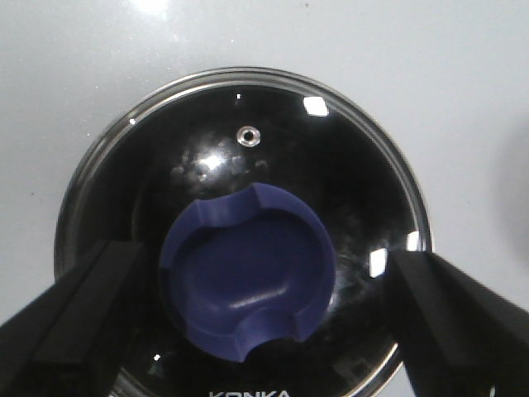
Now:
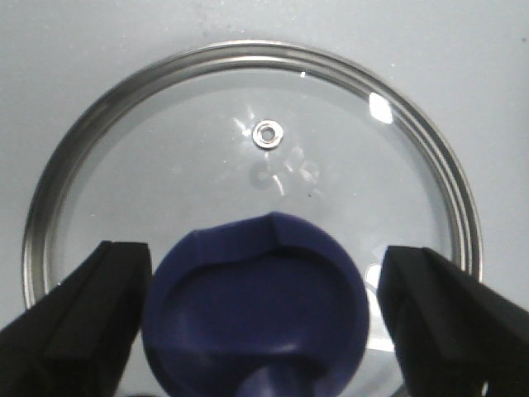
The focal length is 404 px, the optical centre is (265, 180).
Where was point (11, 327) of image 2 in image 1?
on the gripper
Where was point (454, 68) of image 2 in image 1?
[2, 216]
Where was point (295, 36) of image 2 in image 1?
out of view
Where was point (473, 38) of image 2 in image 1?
[8, 195]
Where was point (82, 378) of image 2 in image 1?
on the gripper
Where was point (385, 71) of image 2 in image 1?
out of view
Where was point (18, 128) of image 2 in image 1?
out of view
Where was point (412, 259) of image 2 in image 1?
on the gripper
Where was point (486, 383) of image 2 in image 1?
on the gripper
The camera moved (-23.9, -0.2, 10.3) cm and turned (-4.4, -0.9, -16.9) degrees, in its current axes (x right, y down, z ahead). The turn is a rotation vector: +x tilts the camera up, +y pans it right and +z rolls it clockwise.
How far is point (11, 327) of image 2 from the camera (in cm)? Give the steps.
In image 1: it moves with the camera, so can't triangulate
Estimated depth ≈ 7.3 cm
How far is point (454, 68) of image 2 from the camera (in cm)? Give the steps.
In image 1: (2, 216)
Lens distortion: small
With the camera's turn undone = (2, 216) rotated by (4.4, 0.9, 16.9) degrees = (15, 109)
Disparity in x = 15 - 454 = -439 px
Pixels from centre = 15 - 265 = -250 px
Depth = (focal length × move right - pixels from centre × move ahead) / disparity = (404 × (-23.9) - (-250) × 10.3) / (-439) = (-9655.6 - (-2575)) / (-439) = -7080.6 / (-439) = 16.1 cm
